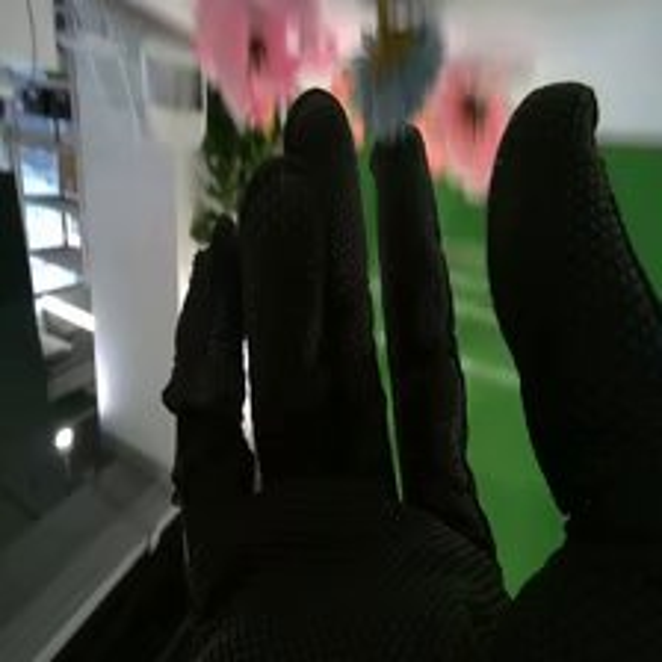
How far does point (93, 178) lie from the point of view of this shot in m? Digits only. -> 2.89
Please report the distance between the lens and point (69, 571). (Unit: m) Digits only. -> 2.53
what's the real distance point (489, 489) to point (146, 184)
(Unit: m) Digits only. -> 2.78
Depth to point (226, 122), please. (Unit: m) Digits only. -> 2.80
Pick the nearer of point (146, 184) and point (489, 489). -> point (489, 489)
